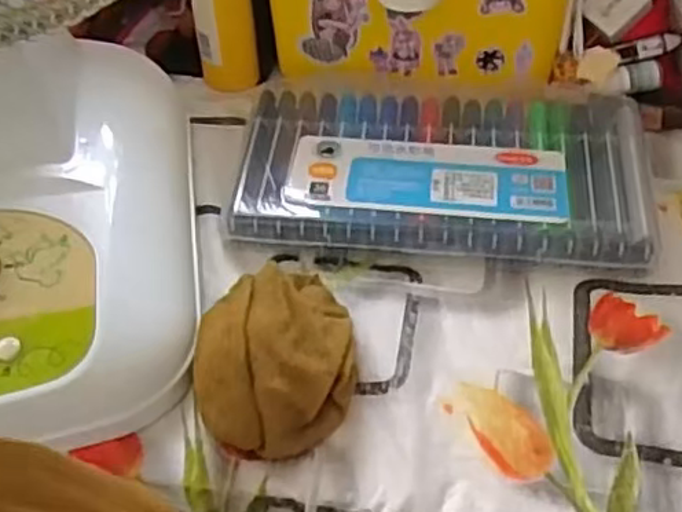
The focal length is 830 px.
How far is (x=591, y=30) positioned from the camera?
616 mm

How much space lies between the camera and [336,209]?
0.523 metres

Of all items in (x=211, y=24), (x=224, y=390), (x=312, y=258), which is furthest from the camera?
(x=211, y=24)

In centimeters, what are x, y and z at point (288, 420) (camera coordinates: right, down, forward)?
(-2.8, 8.7, 43.6)

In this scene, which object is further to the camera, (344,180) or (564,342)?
(344,180)

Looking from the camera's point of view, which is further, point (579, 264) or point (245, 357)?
point (579, 264)

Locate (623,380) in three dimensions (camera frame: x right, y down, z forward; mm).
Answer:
(158, 70, 467)

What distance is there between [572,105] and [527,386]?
0.228m

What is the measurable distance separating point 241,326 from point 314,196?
0.403ft

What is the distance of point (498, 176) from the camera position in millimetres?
538

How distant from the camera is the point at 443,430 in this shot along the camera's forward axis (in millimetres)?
447

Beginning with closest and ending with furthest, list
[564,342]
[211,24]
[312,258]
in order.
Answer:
[564,342] < [312,258] < [211,24]

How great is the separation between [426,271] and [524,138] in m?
0.124

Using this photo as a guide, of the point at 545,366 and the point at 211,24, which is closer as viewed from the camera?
the point at 545,366

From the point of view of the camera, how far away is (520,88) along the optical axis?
0.608 metres

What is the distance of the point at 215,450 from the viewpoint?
44.1 cm

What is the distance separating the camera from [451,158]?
0.550 metres

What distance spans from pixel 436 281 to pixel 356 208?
0.068 m

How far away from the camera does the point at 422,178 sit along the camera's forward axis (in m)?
0.537

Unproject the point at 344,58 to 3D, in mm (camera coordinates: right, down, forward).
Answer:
(3, -151, 632)

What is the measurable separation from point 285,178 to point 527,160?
15.9 centimetres

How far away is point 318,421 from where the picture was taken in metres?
0.446
